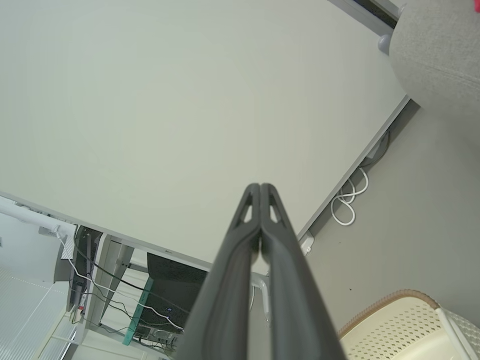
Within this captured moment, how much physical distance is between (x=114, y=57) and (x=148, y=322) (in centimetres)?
166.4

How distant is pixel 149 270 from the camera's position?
175.0 cm

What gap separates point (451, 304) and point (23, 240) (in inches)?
66.14

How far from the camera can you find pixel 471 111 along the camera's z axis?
0.740ft

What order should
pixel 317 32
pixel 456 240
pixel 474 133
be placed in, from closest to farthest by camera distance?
1. pixel 474 133
2. pixel 456 240
3. pixel 317 32

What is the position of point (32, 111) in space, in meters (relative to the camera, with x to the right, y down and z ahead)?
(-0.596, -0.199, 0.733)

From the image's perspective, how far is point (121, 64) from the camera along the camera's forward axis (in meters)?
0.662

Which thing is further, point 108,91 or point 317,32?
point 108,91

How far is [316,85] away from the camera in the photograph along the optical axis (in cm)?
66.5

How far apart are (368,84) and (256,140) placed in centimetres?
35.8

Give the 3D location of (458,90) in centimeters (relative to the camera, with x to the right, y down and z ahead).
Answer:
(22.9, -9.5, 23.1)

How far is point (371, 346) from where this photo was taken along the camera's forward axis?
48.0 centimetres

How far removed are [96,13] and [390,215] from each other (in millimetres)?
925

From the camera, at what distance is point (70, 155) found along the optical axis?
807 millimetres

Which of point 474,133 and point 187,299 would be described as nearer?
point 474,133

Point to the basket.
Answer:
(419,330)

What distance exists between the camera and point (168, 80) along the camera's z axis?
0.678 metres

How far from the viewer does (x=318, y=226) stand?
39.16 inches
